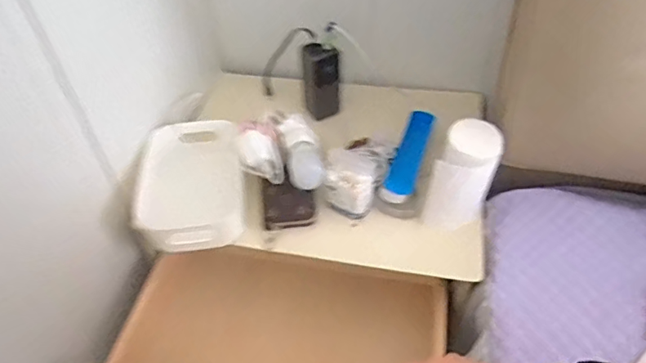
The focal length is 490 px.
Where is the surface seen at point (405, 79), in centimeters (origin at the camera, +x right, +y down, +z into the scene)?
(15.0, -18.5, 88.9)

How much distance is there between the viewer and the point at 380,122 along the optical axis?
0.835 meters

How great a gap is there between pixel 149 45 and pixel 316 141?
1.222ft

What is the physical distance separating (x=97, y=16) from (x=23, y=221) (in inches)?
15.43

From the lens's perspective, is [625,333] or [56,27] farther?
[56,27]

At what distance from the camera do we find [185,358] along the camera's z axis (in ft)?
2.139

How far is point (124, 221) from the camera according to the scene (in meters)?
0.685

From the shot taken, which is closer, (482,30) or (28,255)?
(28,255)

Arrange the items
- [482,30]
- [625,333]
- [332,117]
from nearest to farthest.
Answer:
[625,333]
[482,30]
[332,117]

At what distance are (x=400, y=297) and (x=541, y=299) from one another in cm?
18.3

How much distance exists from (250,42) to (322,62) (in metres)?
0.194

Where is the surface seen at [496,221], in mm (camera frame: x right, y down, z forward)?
(245, 57, 691)

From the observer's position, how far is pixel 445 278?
0.643 meters

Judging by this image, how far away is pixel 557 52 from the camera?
59.6 centimetres

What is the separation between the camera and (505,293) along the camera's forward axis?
613mm

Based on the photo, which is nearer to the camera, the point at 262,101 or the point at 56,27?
the point at 56,27

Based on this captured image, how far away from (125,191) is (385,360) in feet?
1.412

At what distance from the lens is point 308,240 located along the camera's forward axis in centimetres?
68.0

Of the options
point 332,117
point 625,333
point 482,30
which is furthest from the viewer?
point 332,117

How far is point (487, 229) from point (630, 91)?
0.245 metres

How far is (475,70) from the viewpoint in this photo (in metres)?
0.826

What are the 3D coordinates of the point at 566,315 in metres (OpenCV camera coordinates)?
(0.280, 0.154, 0.565)

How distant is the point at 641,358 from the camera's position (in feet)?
1.719
